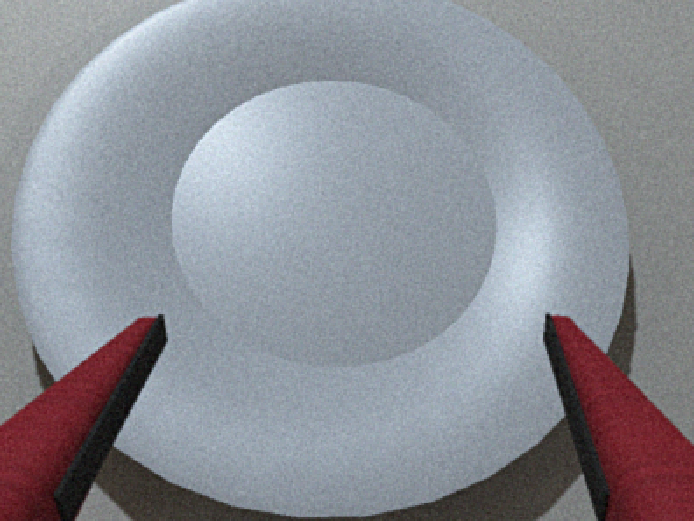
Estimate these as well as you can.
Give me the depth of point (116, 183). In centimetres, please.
20.4 cm
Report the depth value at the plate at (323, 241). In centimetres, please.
20.7 cm
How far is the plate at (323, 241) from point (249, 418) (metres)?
0.058 m
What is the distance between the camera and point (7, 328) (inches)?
7.7 in
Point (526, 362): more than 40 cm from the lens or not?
No
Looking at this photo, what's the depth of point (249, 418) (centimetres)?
17.7 cm
